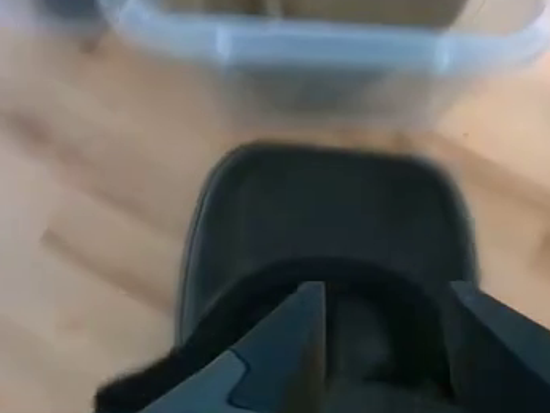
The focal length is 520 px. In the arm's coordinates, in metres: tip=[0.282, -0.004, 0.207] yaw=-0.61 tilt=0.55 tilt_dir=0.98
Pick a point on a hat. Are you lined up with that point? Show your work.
Hat: at (323, 232)
Going straight down, the gripper lands at: (369, 319)
Gap right in the image ≈ -0.026 m
Gap up in the image ≈ 0.049 m
Image right, in the arm's axes = (cos(yaw), sin(yaw)) = (cos(-0.61), sin(-0.61)) = (0.820, -0.573)
Image up, in the arm's axes = (-sin(yaw), cos(yaw)) = (0.573, 0.820)
Move = gap right × image right + gap up × image up = -0.026 × (0.820, -0.573) + 0.049 × (0.573, 0.820) = (0.007, 0.055) m
Goal = tip + move = (0.282, -0.004) + (0.007, 0.055) = (0.289, 0.051) m
Distance to move = √(0.007² + 0.055²) = 0.055 m
Lined up (within 0.02 m)? 0.055 ≥ 0.02, so no
